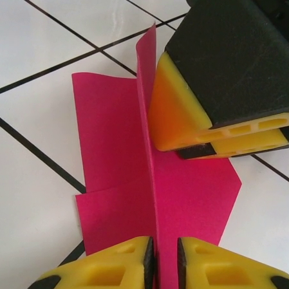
**Question:** how far do the fingers have to go forward to get to the paper plane at pixel (191,187)
**Answer:** about 5.4 centimeters

**Question:** Is the paper plane at pixel (191,187) located at the right of the gripper, in this picture? Answer yes or no.
**Answer:** yes

